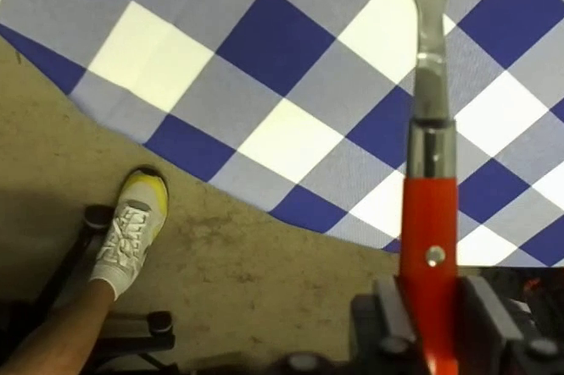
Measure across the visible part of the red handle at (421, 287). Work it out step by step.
True size ≈ 1.3 cm
Edges: (402, 287), (455, 287)
Apparent size = 455 − 402 = 53 px
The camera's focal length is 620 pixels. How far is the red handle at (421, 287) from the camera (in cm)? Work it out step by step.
Depth = focal length × true size / apparent size = 620 × 1.3 / 53 = 15.2 cm
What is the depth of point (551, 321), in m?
1.447
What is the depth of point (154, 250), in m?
1.412
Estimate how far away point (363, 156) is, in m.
0.358
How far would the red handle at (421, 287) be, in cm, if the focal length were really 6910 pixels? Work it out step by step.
Depth = focal length × true size / apparent size = 6910 × 1.3 / 53 = 169.5 cm
